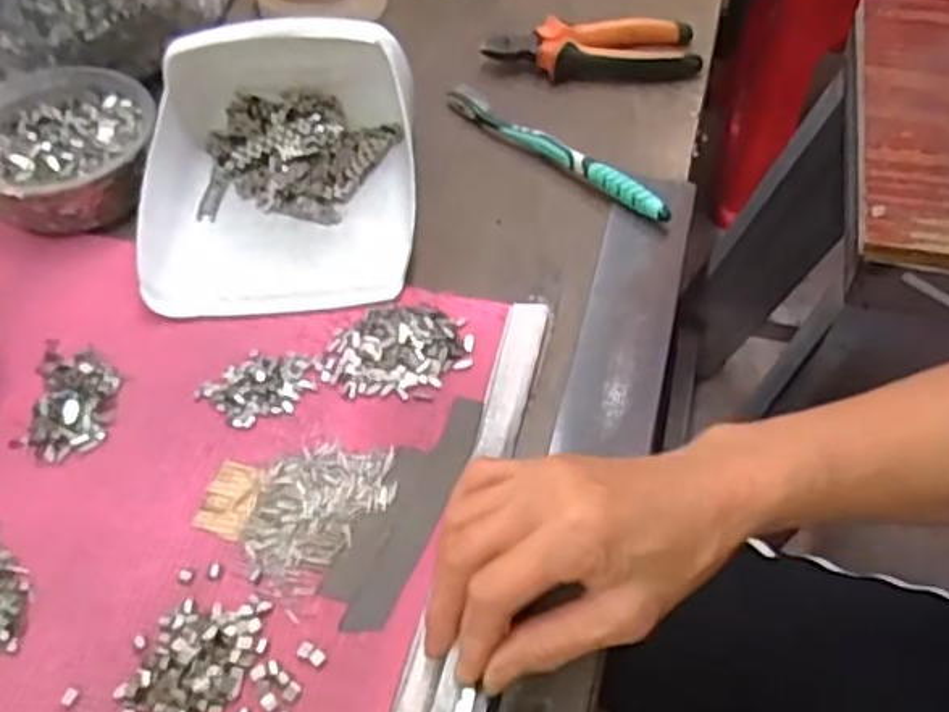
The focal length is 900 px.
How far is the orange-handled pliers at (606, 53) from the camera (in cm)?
64.2
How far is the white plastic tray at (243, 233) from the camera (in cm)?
52.5
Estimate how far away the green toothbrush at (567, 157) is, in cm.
58.0
